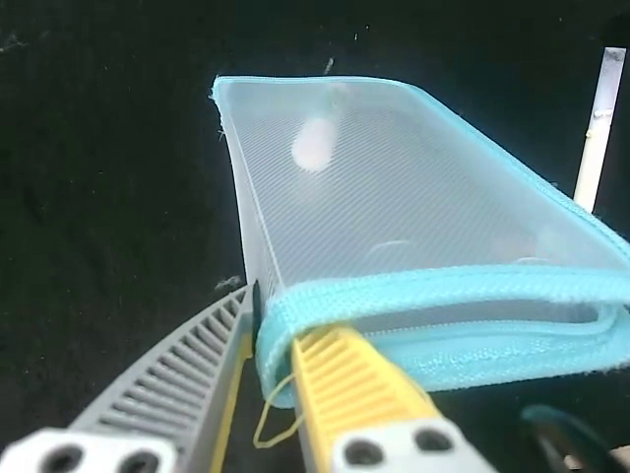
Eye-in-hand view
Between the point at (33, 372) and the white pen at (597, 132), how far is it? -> ~40.6 centimeters
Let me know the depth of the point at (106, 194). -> It's roughly 29.2 centimeters from the lens.
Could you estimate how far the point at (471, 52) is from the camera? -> Looks like 29.1 centimeters.
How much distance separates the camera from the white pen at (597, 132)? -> About 29.7 centimeters.
